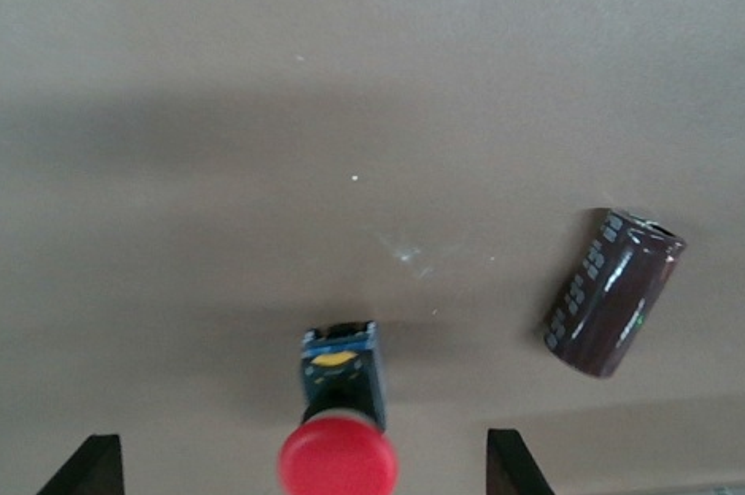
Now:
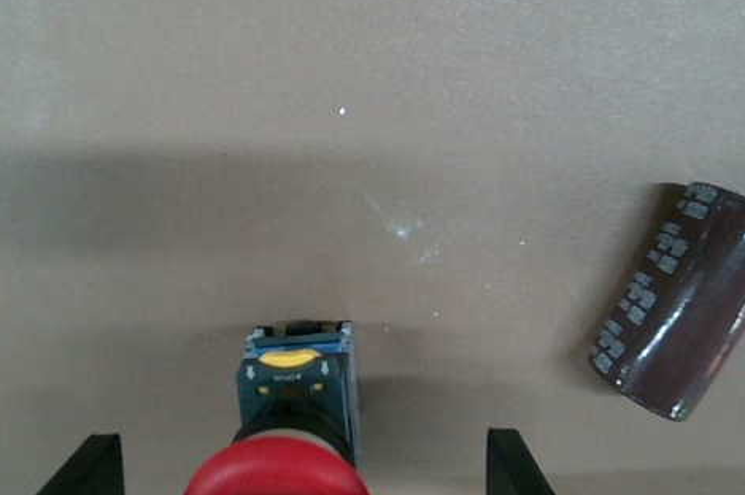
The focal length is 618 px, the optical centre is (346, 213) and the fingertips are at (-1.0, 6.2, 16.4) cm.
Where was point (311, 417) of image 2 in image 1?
[353, 396]
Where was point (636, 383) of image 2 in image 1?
[574, 355]
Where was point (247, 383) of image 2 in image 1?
[306, 377]
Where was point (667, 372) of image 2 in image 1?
[594, 348]
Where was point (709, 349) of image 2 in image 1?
[621, 331]
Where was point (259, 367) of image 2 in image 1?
[314, 367]
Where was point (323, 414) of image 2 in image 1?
[360, 392]
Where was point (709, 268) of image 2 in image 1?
[618, 277]
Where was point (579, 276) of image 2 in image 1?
[536, 277]
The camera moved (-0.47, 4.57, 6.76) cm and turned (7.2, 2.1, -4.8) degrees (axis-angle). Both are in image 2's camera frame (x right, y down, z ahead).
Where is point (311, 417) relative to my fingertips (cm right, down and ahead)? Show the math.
In image 1: (353, 396)
Lens distortion: small
Without the rotation = (353, 396) rotated by (-7.2, -2.1, 4.8) degrees = (311, 483)
Shift in y = 483 - 417 = 66 px
Pixels from centre = 483 - 213 = 270 px
Depth = (focal length * move down - pixels from centre * move ahead) / shift = (618 * 4.57 - 270 * 6.76) / 66 = (2824.26 - 1825.2) / 66 = 999.06 / 66 = 15.1 cm
Right of the camera = (x - centre x) * depth / focal length = (311 - 346) * 15.1 / 618 = -0.9 cm
Down from the camera = (y - centre y) * depth / focal length = (417 - 213) * 15.1 / 618 = 5.0 cm
From the fingertips = (right, down, depth) - fingertips = (-0.9, 5.0, 15.1) - (-1.0, 6.2, 16.4) = (0.1, -1.2, -1.3) cm
Between the fingers? maybe
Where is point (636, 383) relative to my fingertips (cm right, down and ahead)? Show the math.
In image 1: (574, 355)
Lens distortion: small
Without the rotation = (574, 355) rotated by (-7.2, -2.1, 4.8) degrees = (541, 456)
Shift in x = 541 - 636 = -95 px
Pixels from centre = 541 - 346 = 195 px
Depth = (focal length * move right - pixels from centre * move ahead) / shift = (618 * (-0.47) - 195 * 6.76) / (-95) = (-290.46 - 1318.2) / (-95) = -1608.66 / (-95) = 16.9 cm
Right of the camera = (x - centre x) * depth / focal length = (636 - 346) * 16.9 / 618 = 7.9 cm
Down from the camera = (y - centre y) * depth / focal length = (383 - 213) * 16.9 / 618 = 4.6 cm
From the fingertips = (right, down, depth) - fingertips = (7.9, 4.6, 16.9) - (-1.0, 6.2, 16.4) = (8.9, -1.6, 0.5) cm
Between the fingers? no
